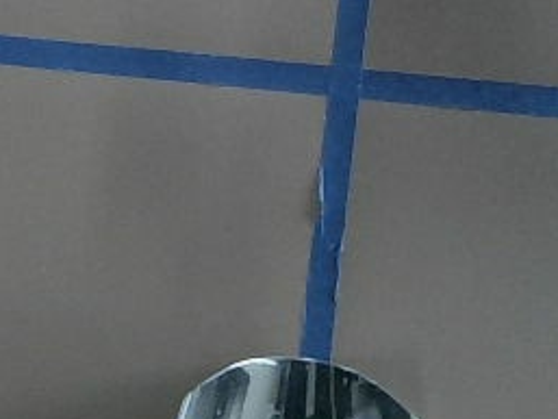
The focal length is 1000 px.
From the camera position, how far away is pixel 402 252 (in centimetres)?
31.9

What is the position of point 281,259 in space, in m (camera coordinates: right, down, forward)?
(0.001, 0.016, 0.319)

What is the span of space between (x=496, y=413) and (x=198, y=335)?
0.311ft

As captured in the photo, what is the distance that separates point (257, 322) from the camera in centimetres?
31.8

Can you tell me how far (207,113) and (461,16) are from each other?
8.8 cm

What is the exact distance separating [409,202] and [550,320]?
0.056 m

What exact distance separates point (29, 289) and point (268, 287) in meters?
0.077

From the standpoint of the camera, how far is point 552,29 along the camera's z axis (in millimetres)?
323

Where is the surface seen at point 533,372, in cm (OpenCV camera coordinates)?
(7.8, 5.0, 31.4)

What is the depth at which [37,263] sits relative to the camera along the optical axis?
0.322m

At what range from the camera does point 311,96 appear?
32.4cm

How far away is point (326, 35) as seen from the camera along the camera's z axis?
1.067ft

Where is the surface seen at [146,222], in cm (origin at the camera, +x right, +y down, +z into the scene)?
(-4.3, 0.4, 32.2)

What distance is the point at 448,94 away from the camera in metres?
0.323

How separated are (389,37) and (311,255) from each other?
7.5 cm

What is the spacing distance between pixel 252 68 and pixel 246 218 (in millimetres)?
49

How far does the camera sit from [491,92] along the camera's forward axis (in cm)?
32.2

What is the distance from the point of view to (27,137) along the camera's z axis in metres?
0.325
